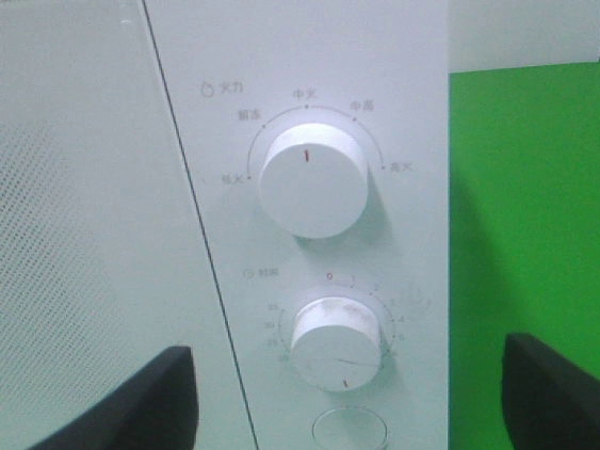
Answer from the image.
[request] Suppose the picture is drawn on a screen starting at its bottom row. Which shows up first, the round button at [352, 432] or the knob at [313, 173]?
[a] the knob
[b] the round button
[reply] [b] the round button
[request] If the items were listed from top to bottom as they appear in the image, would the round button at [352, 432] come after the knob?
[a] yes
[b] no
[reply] [a] yes
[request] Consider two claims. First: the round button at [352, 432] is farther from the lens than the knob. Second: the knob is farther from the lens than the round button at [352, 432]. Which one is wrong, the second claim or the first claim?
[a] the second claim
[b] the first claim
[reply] [a] the second claim
